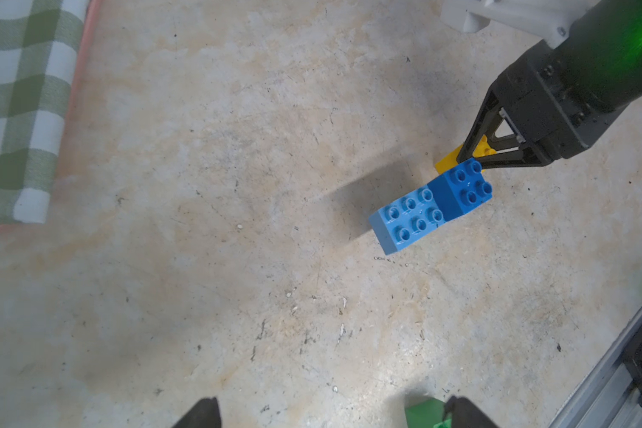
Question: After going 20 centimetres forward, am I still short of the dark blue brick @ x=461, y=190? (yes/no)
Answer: no

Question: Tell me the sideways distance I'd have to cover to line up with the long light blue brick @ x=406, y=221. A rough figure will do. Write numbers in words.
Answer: right by six centimetres

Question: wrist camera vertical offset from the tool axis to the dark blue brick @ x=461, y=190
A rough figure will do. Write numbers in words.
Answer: up by three centimetres

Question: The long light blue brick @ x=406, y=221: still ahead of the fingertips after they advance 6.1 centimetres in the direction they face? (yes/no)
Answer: yes

